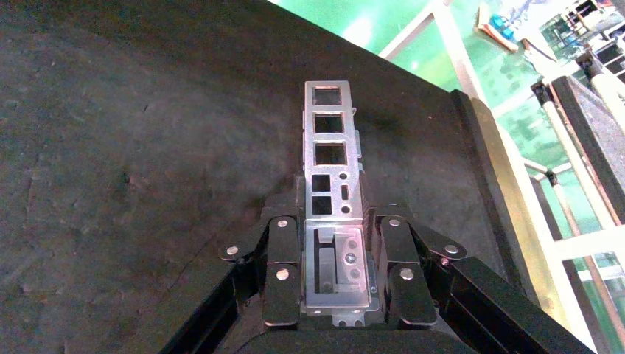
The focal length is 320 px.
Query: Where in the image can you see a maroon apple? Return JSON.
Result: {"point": null}
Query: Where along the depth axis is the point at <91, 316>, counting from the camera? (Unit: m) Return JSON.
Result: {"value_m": 0.110}
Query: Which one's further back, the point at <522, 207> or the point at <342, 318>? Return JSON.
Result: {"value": "point at <522, 207>"}
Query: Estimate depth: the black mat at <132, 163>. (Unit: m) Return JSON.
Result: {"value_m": 0.136}
